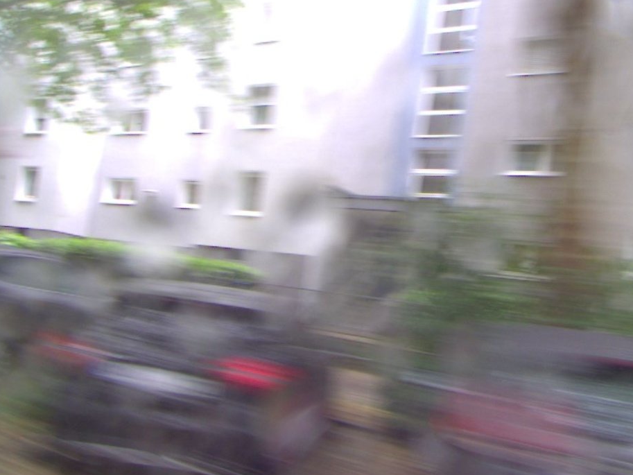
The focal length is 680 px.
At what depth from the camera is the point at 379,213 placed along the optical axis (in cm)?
2010

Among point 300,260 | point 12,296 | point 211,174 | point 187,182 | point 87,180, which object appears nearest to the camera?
point 12,296

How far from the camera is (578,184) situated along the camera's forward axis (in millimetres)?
6728

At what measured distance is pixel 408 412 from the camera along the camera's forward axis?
7179 millimetres

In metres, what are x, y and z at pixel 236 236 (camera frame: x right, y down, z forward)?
(-2.50, -0.01, 22.85)

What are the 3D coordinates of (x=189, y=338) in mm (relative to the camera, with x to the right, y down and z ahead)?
(-823, 648, 4626)

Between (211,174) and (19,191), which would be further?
(19,191)

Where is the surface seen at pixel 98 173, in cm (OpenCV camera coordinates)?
(-887, -249, 3041)

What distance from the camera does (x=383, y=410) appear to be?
7475mm

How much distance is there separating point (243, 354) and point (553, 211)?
3809 mm

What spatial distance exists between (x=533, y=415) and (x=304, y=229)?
18.4 metres

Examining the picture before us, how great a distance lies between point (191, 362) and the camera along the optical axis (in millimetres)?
4522

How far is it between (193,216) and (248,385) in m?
22.4

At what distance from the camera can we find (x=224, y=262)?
23080mm

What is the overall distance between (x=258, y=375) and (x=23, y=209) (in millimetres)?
28563

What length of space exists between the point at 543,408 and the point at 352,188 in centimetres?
1963

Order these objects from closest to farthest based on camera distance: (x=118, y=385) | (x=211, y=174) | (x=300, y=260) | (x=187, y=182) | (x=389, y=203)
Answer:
(x=118, y=385) → (x=389, y=203) → (x=300, y=260) → (x=211, y=174) → (x=187, y=182)

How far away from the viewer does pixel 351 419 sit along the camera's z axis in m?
8.37

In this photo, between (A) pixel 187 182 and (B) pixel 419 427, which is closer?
(B) pixel 419 427

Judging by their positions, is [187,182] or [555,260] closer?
[555,260]

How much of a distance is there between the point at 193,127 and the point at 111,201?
209 inches

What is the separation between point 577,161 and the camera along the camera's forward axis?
266 inches

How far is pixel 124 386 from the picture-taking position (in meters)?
4.51
